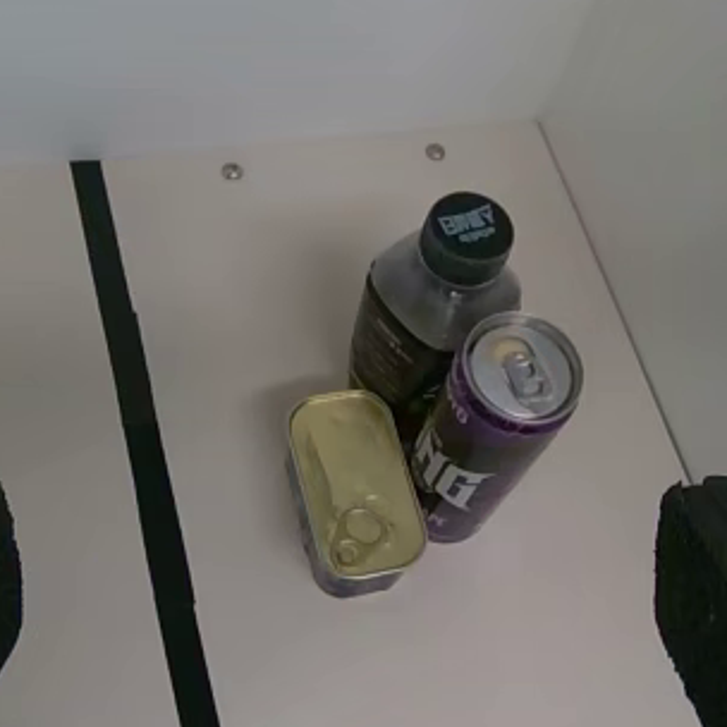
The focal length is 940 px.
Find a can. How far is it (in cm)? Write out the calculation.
Pixel: (508, 398)
Edges: (436, 404), (538, 455)
Size in pixels = √((538 - 436)² + (455 - 404)²) = 114 px
Real size ≈ 5.1 cm
Distance = focal length · real size / size in pixels = 940 · 5.1 / 114 = 42.1 cm
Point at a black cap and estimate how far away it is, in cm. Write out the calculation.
Pixel: (465, 237)
Edges: (448, 281), (484, 198)
Size in pixels = √((484 - 448)² + (281 - 198)²) = 90 px
Real size ≈ 4.1 cm
Distance = focal length · real size / size in pixels = 940 · 4.1 / 90 = 42.8 cm
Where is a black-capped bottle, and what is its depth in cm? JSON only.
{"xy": [443, 278], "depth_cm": 42.0}
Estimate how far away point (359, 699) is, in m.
0.480
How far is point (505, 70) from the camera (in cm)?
62.3
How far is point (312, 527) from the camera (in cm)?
46.6
